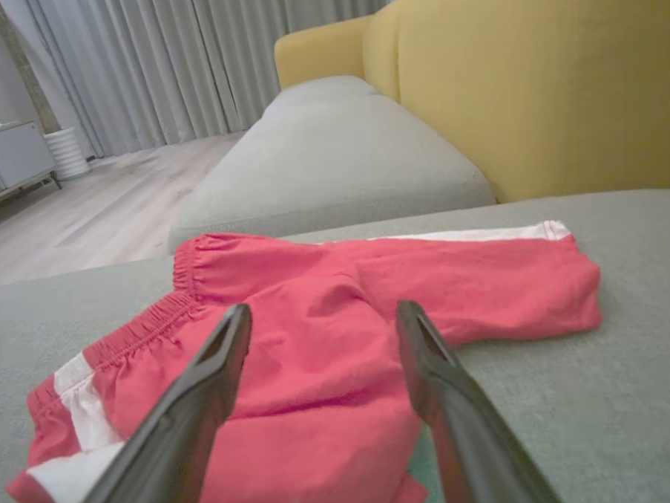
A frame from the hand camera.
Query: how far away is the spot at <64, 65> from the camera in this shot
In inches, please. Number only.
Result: 127.3
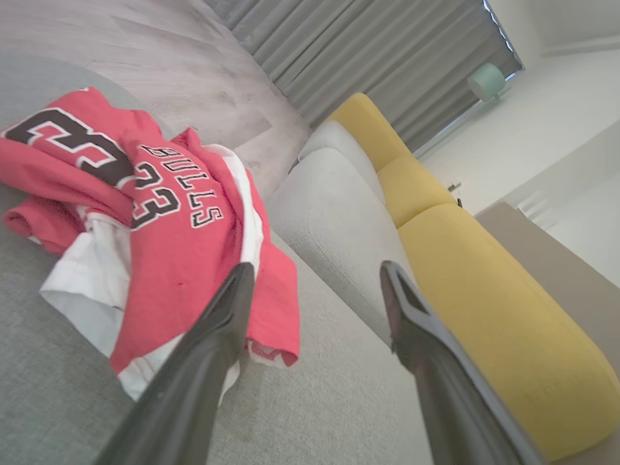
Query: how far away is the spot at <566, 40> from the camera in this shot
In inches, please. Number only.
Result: 107.7
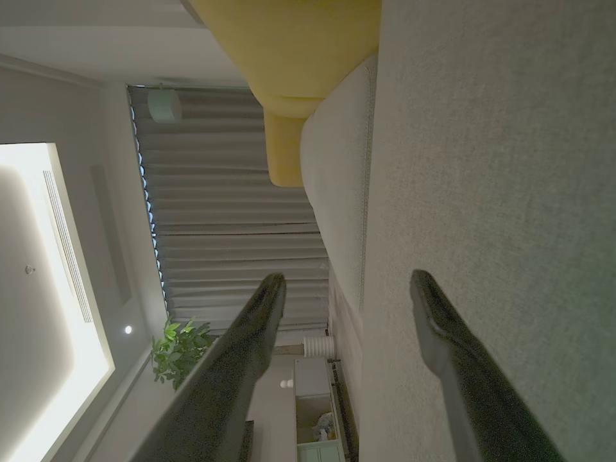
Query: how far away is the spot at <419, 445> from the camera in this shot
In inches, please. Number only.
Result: 8.3
